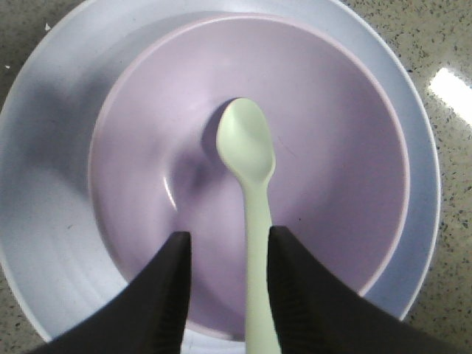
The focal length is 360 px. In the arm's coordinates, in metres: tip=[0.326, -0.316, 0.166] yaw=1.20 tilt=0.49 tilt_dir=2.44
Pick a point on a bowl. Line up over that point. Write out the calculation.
Bowl: pixel (159, 181)
Spot straight below the gripper: (200, 230)
Error right in the image ≈ -0.022 m
Error up in the image ≈ 0.026 m
Image right, in the arm's axes = (cos(yaw), sin(yaw)) = (cos(1.20), sin(1.20)) = (0.362, 0.932)
Image up, in the arm's axes = (-sin(yaw), cos(yaw)) = (-0.932, 0.362)
Move = error right * image right + error up * image up = -0.022 * (0.362, 0.932) + 0.026 * (-0.932, 0.362) = (-0.032, -0.011) m
Goal = tip + move = (0.326, -0.316) + (-0.032, -0.011) = (0.294, -0.327) m
Distance to move = sqrt((-0.032)^2 + (-0.011)^2) = 0.034 m
Lined up before moving (within 0.02 m)? 0.034 >= 0.02, so no
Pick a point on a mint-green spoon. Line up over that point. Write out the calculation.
Mint-green spoon: pixel (245, 147)
Spot straight below the gripper: (200, 230)
Error right in the image ≈ 0.023 m
Error up in the image ≈ 0.044 m
Image right, in the arm's axes = (cos(yaw), sin(yaw)) = (cos(1.20), sin(1.20)) = (0.362, 0.932)
Image up, in the arm's axes = (-sin(yaw), cos(yaw)) = (-0.932, 0.362)
Move = error right * image right + error up * image up = 0.023 * (0.362, 0.932) + 0.044 * (-0.932, 0.362) = (-0.033, 0.037) m
Goal = tip + move = (0.326, -0.316) + (-0.033, 0.037) = (0.293, -0.279) m
Distance to move = sqrt((-0.033)^2 + 0.037^2) = 0.050 m
Lined up before moving (within 0.02 m)? 0.050 >= 0.02, so no
